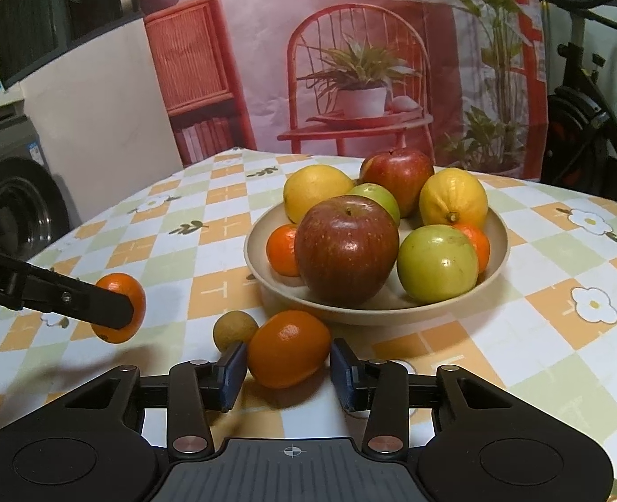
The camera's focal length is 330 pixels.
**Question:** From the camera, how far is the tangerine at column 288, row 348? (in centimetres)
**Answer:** 13

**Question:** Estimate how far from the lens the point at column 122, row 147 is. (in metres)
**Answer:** 1.06

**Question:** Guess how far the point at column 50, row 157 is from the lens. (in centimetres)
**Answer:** 100

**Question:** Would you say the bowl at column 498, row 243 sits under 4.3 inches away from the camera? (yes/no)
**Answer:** no

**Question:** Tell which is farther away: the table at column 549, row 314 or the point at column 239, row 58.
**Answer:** point at column 239, row 58

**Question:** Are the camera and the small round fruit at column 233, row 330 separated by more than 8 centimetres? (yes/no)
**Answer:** yes

